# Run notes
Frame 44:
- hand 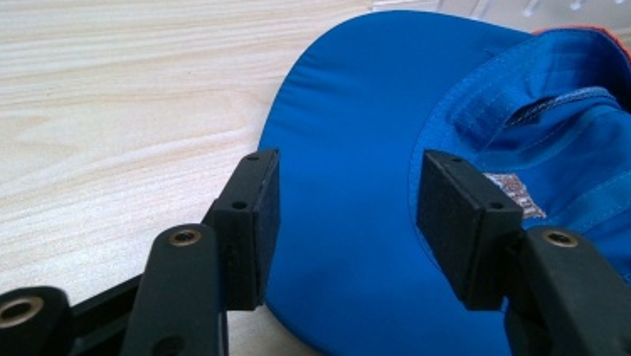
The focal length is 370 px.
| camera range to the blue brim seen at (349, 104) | 0.179m |
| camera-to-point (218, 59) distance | 0.203m |
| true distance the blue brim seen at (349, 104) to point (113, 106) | 0.113m |
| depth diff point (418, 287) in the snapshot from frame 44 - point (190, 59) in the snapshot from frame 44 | -0.071m |
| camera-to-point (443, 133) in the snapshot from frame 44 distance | 0.176m |
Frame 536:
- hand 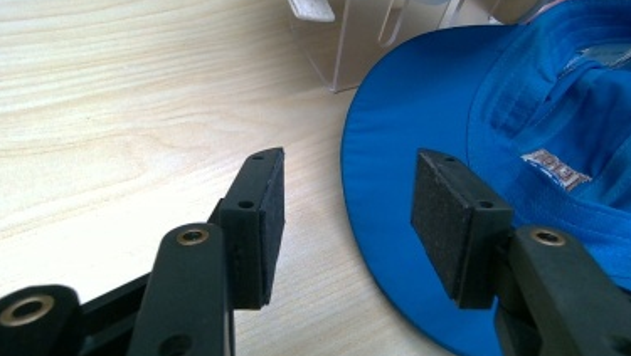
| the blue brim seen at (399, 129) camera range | 0.187m |
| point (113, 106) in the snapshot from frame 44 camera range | 0.177m |
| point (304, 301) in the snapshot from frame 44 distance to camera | 0.134m |
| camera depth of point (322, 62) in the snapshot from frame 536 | 0.224m |
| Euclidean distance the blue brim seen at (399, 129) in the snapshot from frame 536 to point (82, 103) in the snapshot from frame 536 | 0.165m |
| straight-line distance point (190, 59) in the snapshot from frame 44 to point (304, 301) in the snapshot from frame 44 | 0.144m |
